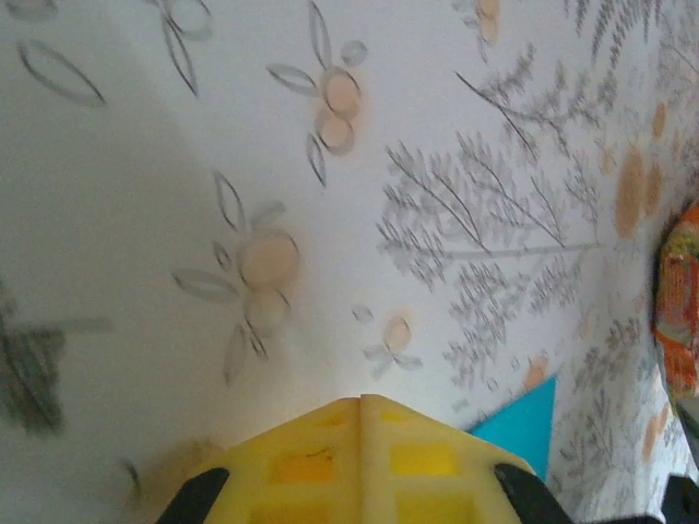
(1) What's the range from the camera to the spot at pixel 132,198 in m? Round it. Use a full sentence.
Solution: The z-distance from the camera to the spot at pixel 132,198 is 0.06 m.
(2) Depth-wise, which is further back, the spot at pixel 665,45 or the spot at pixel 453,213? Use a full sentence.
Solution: Seen from the camera, of the spot at pixel 665,45 and the spot at pixel 453,213 the further one is the spot at pixel 665,45.
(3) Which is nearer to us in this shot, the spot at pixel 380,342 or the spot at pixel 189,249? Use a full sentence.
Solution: Looking at the spot at pixel 380,342 and the spot at pixel 189,249, what sits nearer the lens is the spot at pixel 189,249.
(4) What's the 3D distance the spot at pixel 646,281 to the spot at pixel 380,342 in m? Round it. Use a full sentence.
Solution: The distance from the spot at pixel 646,281 to the spot at pixel 380,342 is 0.24 m.
